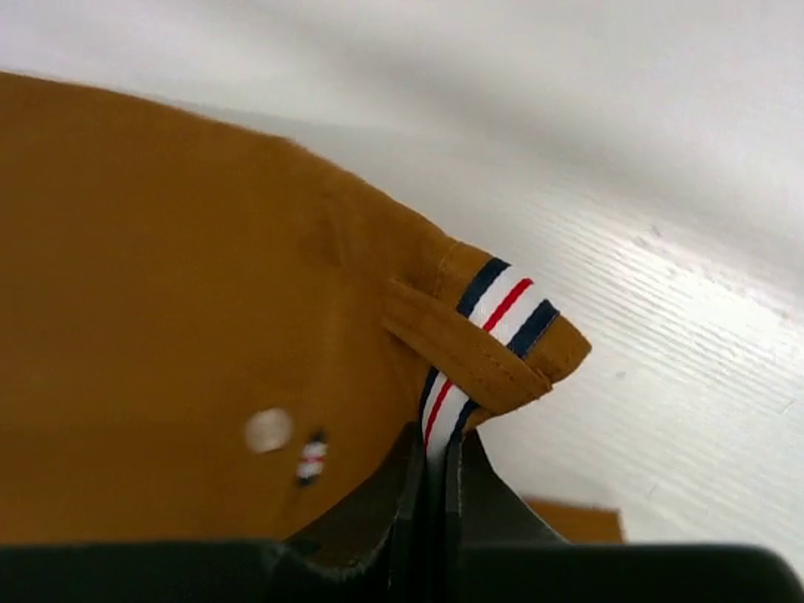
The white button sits 8.4 in from the camera.
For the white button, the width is 0.7 in.
